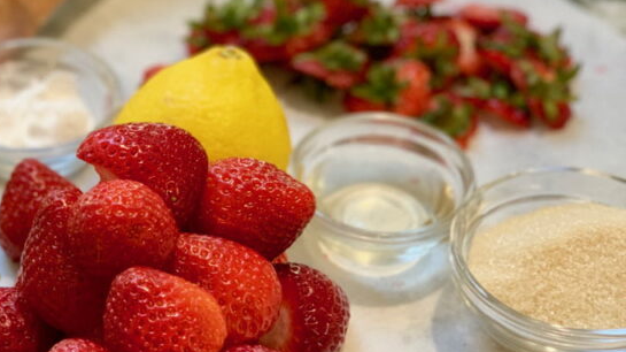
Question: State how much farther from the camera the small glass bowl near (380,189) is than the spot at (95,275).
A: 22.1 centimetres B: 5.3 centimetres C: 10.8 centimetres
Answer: C

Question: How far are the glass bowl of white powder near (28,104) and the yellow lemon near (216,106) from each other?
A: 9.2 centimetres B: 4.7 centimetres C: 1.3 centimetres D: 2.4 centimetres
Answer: A

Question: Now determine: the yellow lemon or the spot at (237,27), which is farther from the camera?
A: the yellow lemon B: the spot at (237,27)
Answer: B

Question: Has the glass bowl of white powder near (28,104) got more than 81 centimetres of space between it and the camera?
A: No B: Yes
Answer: A

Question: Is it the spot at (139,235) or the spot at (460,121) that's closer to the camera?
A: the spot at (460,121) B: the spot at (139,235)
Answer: B

